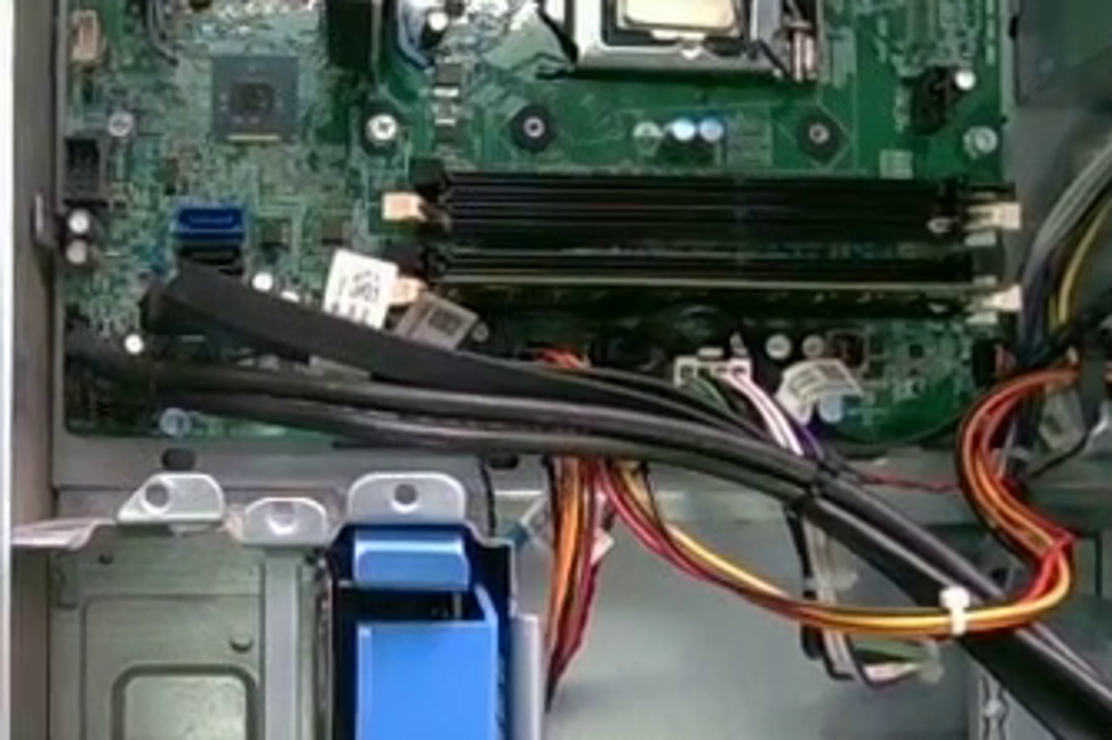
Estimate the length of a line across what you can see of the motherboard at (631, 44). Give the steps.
Real size ≈ 24.6 cm
Edge pixels: (68, 44), (1004, 44)
Size in the image = 1004 - 68 = 936 px
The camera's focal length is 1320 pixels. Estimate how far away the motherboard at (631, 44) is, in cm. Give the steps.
Depth = focal length * real size / size in the image = 1320 * 24.6 / 936 = 34.7 cm
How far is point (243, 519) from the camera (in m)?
0.19
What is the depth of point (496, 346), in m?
0.33
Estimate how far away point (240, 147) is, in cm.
33.6
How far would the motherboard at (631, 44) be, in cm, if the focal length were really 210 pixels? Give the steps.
Depth = focal length * real size / size in the image = 210 * 24.6 / 936 = 5.5 cm
